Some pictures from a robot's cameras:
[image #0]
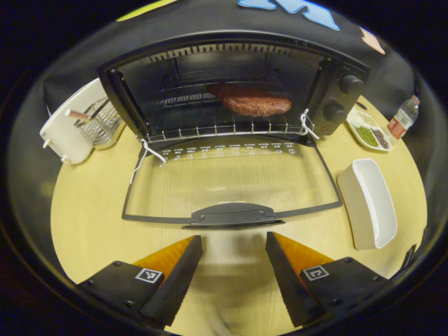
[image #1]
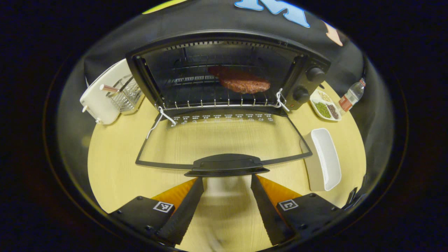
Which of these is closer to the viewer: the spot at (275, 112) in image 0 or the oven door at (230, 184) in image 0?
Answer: the spot at (275, 112) in image 0
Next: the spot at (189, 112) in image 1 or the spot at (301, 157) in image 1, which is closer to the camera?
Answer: the spot at (301, 157) in image 1
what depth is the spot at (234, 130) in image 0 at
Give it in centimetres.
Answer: 21.0 centimeters
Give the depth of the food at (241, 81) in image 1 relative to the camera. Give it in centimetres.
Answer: 18.2 centimeters
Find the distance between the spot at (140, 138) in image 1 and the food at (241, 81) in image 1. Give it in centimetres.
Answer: 27.1 centimeters
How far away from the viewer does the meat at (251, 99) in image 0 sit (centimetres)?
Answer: 17.3 centimeters
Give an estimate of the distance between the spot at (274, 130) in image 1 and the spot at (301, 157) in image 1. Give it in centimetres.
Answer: 9.3 centimeters
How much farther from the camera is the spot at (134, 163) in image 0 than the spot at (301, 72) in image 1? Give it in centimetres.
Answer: 11.2 centimeters
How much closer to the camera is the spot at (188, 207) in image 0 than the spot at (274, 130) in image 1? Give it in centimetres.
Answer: 3.6 centimeters
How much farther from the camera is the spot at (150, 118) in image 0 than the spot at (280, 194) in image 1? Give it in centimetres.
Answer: 11.5 centimeters
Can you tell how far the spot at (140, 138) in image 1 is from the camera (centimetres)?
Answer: 22.1 centimeters
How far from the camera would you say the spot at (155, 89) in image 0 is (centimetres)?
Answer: 15.5 centimeters
